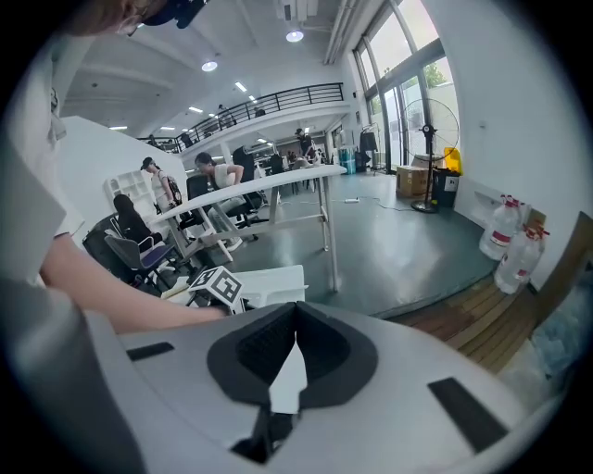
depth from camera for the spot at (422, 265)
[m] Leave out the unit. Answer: 0.872
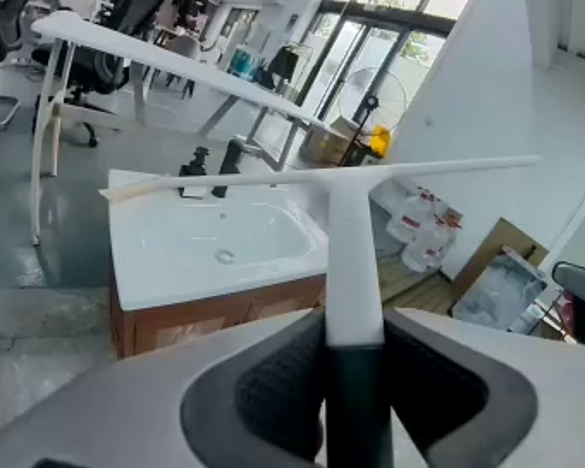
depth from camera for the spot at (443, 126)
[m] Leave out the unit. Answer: 2.495
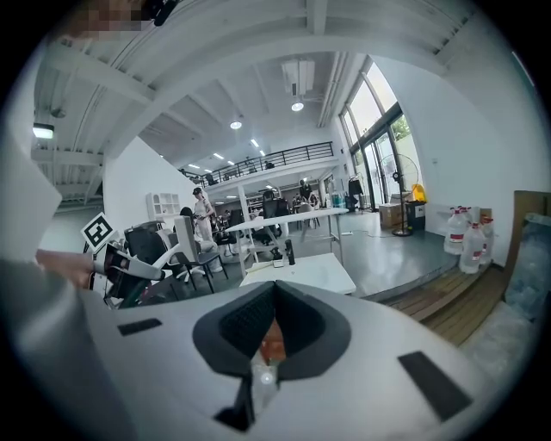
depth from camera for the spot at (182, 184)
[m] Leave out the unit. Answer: 3.754
